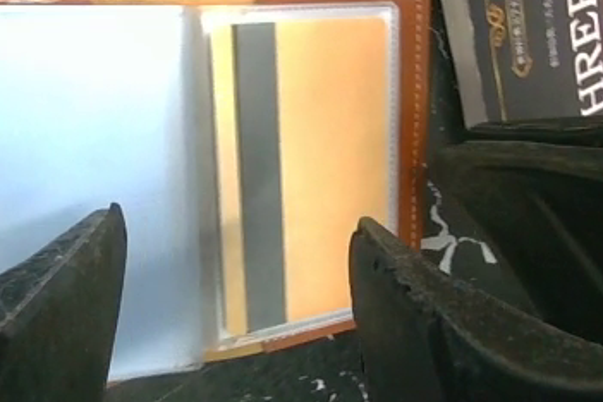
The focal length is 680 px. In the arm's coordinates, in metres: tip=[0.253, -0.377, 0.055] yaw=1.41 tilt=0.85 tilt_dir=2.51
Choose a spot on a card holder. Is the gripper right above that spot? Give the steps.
Card holder: pixel (248, 121)
Spot straight below the gripper: (189, 209)
Gap right in the image: about 0.017 m
Gap up in the image: about 0.022 m
Image right, in the arm's axes = (cos(yaw), sin(yaw)) = (cos(1.41), sin(1.41)) = (0.160, 0.987)
Image up, in the arm's axes = (-sin(yaw), cos(yaw)) = (-0.987, 0.160)
Move = gap right * image right + gap up * image up = 0.017 * (0.160, 0.987) + 0.022 * (-0.987, 0.160) = (-0.019, 0.020) m
New position = tip + move = (0.253, -0.377) + (-0.019, 0.020) = (0.234, -0.357) m
Distance to move = sqrt((-0.019)^2 + 0.020^2) = 0.028 m
Lined up (within 0.02 m)? 0.028 >= 0.02, so no
